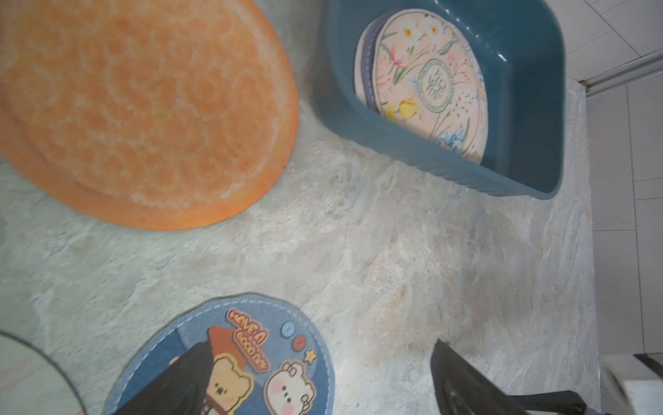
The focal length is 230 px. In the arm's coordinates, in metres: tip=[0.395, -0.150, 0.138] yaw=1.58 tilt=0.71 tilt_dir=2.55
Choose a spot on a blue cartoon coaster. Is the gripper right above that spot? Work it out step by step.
Blue cartoon coaster: at (251, 360)
Where the gripper would land: (264, 287)
Gap right in the picture: about -0.010 m
Gap up in the picture: about -0.057 m
Picture right, in the arm's axes = (cos(yaw), sin(yaw)) = (cos(1.58), sin(1.58)) = (-0.009, 1.000)
Picture up, in the arm's axes = (-sin(yaw), cos(yaw)) = (-1.000, -0.009)
Move = gap right * picture right + gap up * picture up = -0.010 * (-0.009, 1.000) + (-0.057) * (-1.000, -0.009) = (0.057, -0.009) m
Target = tip + move = (0.395, -0.150) + (0.057, -0.009) = (0.452, -0.159) m
Distance to move = sqrt(0.057^2 + (-0.009)^2) = 0.058 m
Lined up (within 0.02 m)? 0.058 >= 0.02, so no
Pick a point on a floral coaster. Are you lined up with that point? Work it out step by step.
Floral coaster: at (401, 46)
Where the gripper would land: (264, 287)
Gap right in the picture: about 0.146 m
Gap up in the picture: about 0.249 m
Picture right, in the arm's axes = (cos(yaw), sin(yaw)) = (cos(1.58), sin(1.58)) = (-0.009, 1.000)
Picture up, in the arm's axes = (-sin(yaw), cos(yaw)) = (-1.000, -0.009)
Move = gap right * picture right + gap up * picture up = 0.146 * (-0.009, 1.000) + 0.249 * (-1.000, -0.009) = (-0.250, 0.144) m
Target = tip + move = (0.395, -0.150) + (-0.250, 0.144) = (0.145, -0.006) m
Distance to move = sqrt((-0.250)^2 + 0.144^2) = 0.289 m
Lined up (within 0.02 m)? 0.289 >= 0.02, so no
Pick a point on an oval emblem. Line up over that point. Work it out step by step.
Oval emblem: at (433, 85)
Where the gripper would land: (264, 287)
Gap right in the picture: about 0.195 m
Gap up in the picture: about 0.216 m
Picture right, in the arm's axes = (cos(yaw), sin(yaw)) = (cos(1.58), sin(1.58)) = (-0.009, 1.000)
Picture up, in the arm's axes = (-sin(yaw), cos(yaw)) = (-1.000, -0.009)
Move = gap right * picture right + gap up * picture up = 0.195 * (-0.009, 1.000) + 0.216 * (-1.000, -0.009) = (-0.218, 0.193) m
Target = tip + move = (0.395, -0.150) + (-0.218, 0.193) = (0.177, 0.043) m
Distance to move = sqrt((-0.218)^2 + 0.193^2) = 0.291 m
Lined up before the move (within 0.02 m)? 0.291 >= 0.02, so no
